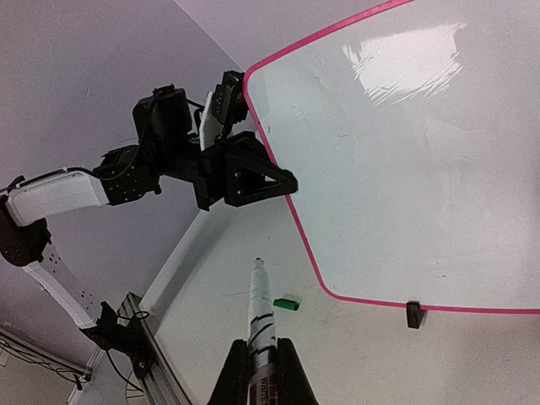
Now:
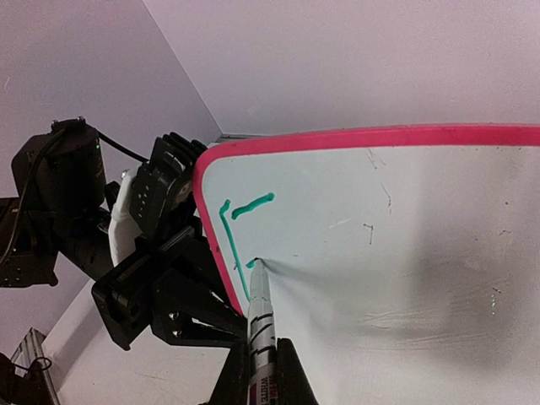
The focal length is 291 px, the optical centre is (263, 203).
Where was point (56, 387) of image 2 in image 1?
[153, 331]
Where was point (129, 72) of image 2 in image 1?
[185, 68]
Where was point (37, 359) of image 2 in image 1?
[135, 315]
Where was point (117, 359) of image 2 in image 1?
[207, 291]
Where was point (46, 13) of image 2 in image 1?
[106, 35]
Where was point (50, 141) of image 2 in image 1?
[157, 97]
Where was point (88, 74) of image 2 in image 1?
[152, 76]
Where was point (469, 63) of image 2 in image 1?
out of view
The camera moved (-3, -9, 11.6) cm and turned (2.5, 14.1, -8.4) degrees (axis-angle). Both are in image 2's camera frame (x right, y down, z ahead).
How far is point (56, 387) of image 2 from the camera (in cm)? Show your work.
In image 1: (153, 331)
Lens distortion: too large to triangulate
Depth by eye ≈ 39.6 cm
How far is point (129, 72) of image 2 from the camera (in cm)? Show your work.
In image 1: (185, 68)
Lens distortion: too large to triangulate
Depth by eye ≈ 59.9 cm
